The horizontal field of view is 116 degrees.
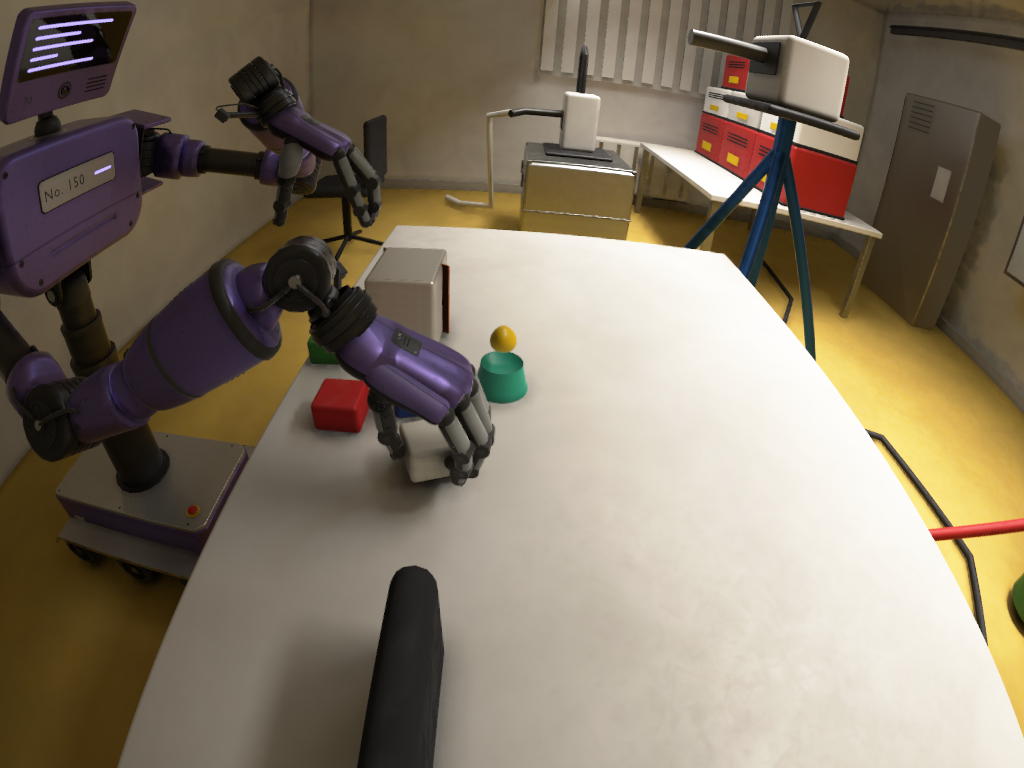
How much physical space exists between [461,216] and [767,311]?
3385 mm

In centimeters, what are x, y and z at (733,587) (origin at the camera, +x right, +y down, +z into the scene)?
(32.7, 30.0, 65.3)

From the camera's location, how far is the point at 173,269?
2783 mm

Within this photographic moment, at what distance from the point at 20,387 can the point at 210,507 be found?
32.95 inches

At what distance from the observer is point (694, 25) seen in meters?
3.891

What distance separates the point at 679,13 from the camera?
12.574 ft

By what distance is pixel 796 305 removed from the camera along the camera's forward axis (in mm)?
3362

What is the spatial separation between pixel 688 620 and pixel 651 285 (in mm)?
1109

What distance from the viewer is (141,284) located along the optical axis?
2.460 metres

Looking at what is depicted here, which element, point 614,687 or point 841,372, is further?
point 841,372

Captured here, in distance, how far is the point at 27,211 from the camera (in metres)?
0.637

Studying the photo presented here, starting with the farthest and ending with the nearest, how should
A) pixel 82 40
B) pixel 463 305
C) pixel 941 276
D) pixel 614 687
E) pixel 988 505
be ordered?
pixel 941 276
pixel 988 505
pixel 463 305
pixel 82 40
pixel 614 687

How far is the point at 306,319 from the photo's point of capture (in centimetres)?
267.1

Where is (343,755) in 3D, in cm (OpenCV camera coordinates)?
(-18.8, 41.5, 43.5)

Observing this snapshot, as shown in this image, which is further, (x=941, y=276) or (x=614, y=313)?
(x=941, y=276)

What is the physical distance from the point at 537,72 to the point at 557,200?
82.98 inches

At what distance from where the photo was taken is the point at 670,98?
446.1 centimetres

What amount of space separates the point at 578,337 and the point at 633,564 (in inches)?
25.15

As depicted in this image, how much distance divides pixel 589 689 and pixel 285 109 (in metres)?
1.106

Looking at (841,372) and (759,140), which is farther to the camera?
(759,140)

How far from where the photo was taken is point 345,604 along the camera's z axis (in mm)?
601

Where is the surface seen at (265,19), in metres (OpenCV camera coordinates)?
(-2.116, -3.129, 3.169)

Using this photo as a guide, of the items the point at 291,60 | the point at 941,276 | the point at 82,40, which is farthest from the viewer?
the point at 291,60
